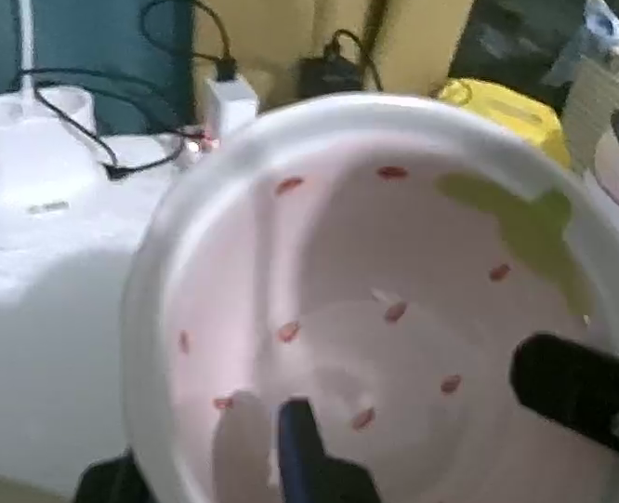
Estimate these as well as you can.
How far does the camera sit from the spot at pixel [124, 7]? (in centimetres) 41.3 cm
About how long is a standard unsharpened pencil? About 19 centimetres.
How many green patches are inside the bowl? One green patch.
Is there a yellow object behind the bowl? Yes, there is.
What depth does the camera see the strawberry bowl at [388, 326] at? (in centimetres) 16.1 cm
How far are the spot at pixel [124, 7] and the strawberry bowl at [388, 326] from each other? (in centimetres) 37.3 cm
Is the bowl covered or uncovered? The bowl is uncovered.
